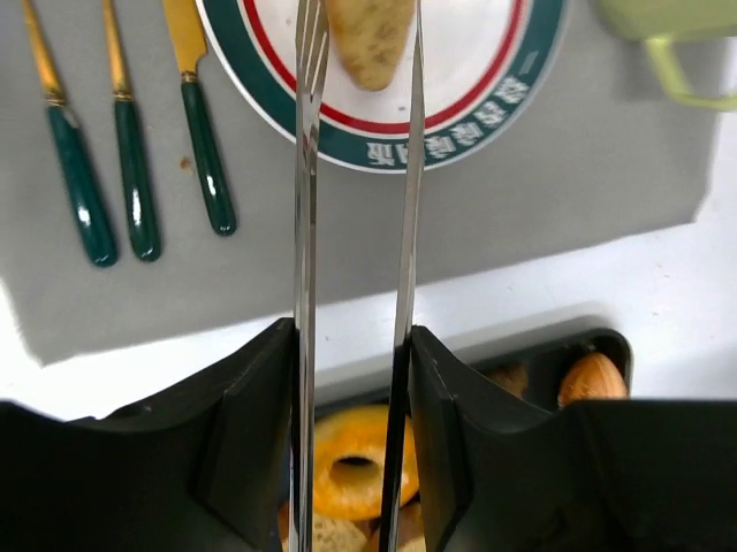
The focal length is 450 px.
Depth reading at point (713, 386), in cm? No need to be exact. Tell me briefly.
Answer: The image puts point (713, 386) at a depth of 43 centimeters.
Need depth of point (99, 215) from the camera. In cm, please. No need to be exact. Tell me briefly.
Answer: The z-distance from the camera to point (99, 215) is 23 centimeters.
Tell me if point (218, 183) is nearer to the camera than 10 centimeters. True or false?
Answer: false
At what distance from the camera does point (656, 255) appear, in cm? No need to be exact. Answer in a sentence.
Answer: As far as I can tell, point (656, 255) is 36 centimeters from the camera.
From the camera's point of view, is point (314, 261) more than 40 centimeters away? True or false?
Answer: false
